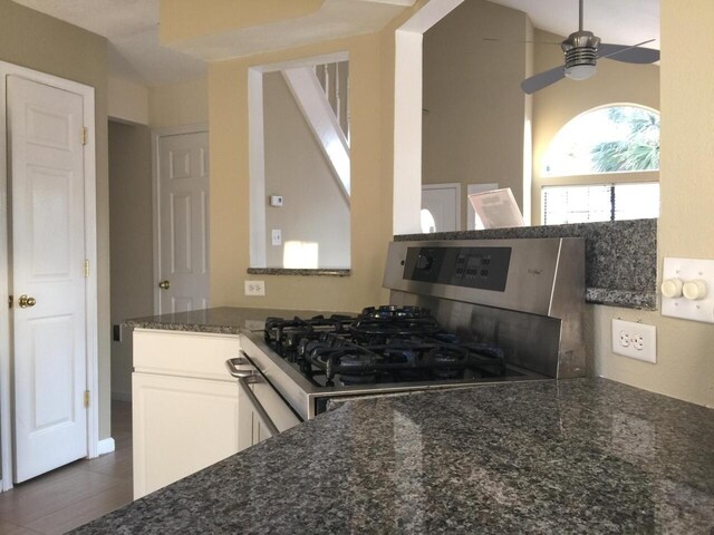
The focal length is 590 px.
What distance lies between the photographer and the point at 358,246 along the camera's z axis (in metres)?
2.46

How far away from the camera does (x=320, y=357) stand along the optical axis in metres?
1.23

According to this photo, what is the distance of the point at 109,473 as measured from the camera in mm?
3303

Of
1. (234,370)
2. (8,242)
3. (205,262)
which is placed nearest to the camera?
(234,370)

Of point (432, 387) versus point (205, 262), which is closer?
point (432, 387)

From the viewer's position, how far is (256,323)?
209 centimetres

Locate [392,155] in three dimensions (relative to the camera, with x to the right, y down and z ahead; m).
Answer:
(0.14, -0.43, 2.29)

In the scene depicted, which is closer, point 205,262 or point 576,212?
point 205,262

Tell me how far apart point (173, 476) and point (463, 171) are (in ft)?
16.2

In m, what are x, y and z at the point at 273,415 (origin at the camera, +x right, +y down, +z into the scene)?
(-0.19, 0.34, 1.37)

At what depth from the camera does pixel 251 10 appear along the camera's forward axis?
2338mm

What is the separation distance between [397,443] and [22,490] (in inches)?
118

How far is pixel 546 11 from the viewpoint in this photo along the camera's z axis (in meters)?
5.95

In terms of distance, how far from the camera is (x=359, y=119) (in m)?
2.45

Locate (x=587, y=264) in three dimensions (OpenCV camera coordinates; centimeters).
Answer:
(49, -1, 126)

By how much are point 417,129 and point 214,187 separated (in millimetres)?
1070

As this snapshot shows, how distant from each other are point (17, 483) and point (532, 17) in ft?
20.2

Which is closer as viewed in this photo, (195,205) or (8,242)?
(8,242)

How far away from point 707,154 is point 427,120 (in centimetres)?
582

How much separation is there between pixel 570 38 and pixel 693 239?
2.82 metres

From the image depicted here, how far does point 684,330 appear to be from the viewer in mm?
1023

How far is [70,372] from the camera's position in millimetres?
3395

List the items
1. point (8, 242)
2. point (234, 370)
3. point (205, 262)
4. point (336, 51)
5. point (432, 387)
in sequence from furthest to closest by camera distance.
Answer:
1. point (205, 262)
2. point (8, 242)
3. point (336, 51)
4. point (234, 370)
5. point (432, 387)
